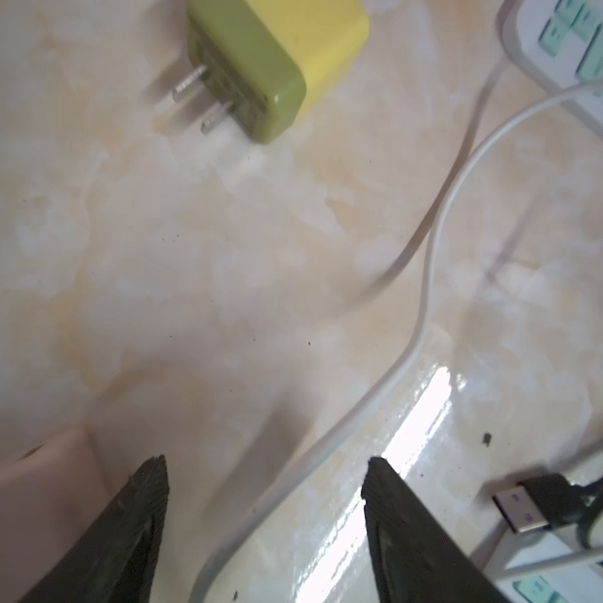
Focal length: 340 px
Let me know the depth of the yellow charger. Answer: About 3.9 inches.
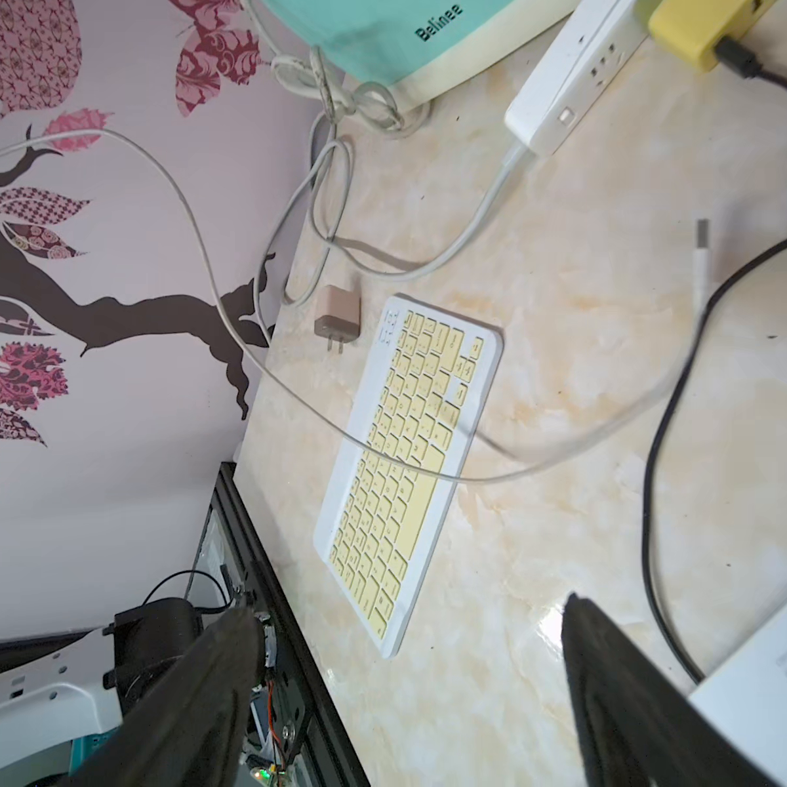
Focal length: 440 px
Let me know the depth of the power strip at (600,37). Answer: About 9.3 inches.
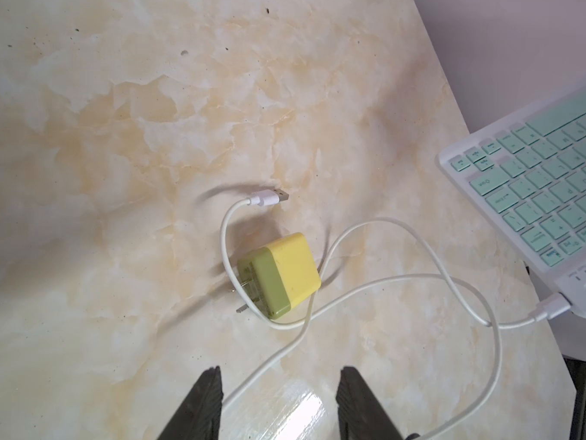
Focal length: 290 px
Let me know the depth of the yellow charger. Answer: About 7.3 inches.
